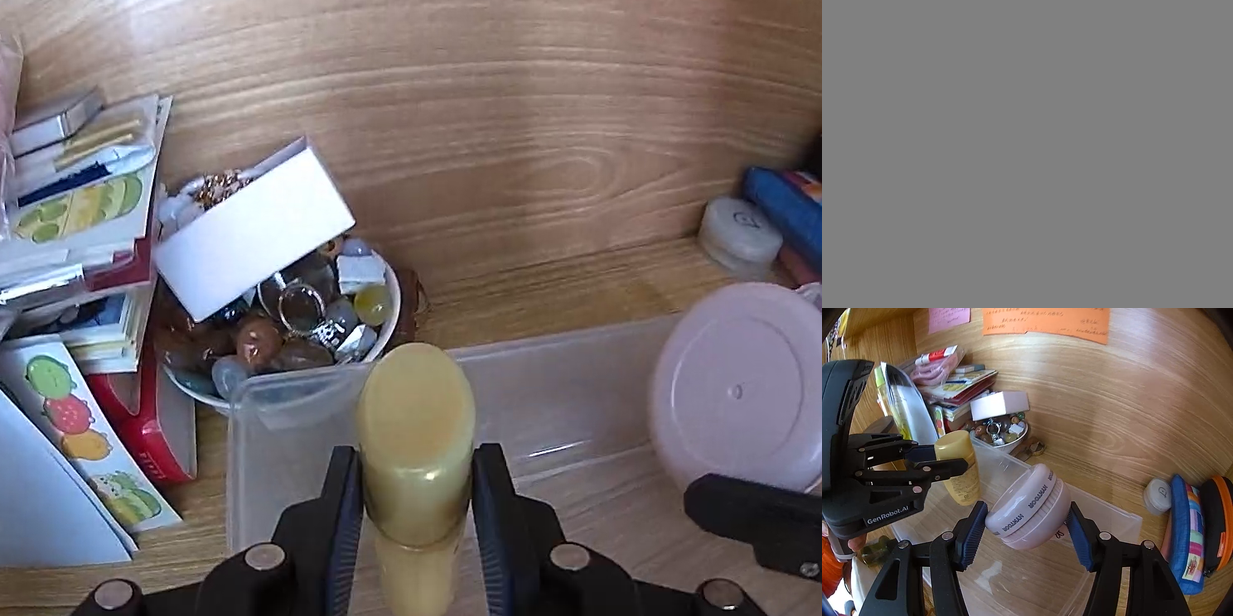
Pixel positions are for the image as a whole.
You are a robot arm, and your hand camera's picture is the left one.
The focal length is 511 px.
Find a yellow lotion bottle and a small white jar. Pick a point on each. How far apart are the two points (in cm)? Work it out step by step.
Yellow lotion bottle: at (415, 460), depth: about 9.4 cm
Small white jar: at (738, 229), depth: about 30.7 cm
Offset in the image plane: about 24.8 cm
Depth offset = 30.7 - 9.4 = 21.3 cm
Total distance = sqrt(offset in the image plane^2 + depth offset^2) = sqrt(24.8^2 + 21.3^2) = 32.7 cm
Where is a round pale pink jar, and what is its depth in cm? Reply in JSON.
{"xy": [752, 385], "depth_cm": 10.9}
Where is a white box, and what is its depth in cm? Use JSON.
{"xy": [253, 229], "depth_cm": 17.1}
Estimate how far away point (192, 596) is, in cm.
7.1
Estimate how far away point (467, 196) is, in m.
0.273
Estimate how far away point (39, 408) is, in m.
0.135
